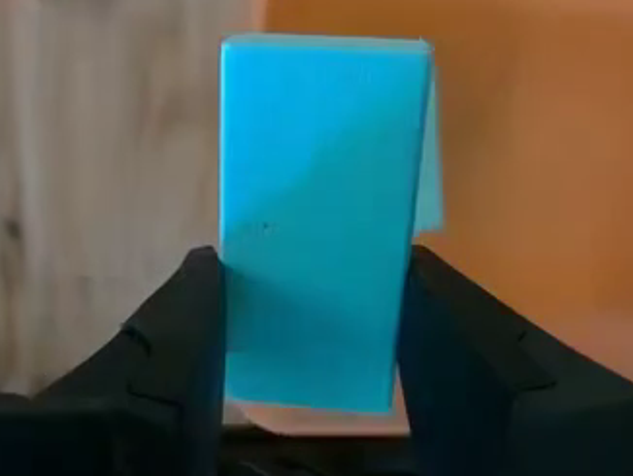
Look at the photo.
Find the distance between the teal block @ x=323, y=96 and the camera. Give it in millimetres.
Estimated at 87 mm.
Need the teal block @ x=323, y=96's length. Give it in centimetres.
It's about 6 cm long.
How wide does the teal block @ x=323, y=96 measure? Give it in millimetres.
Something like 28 mm.
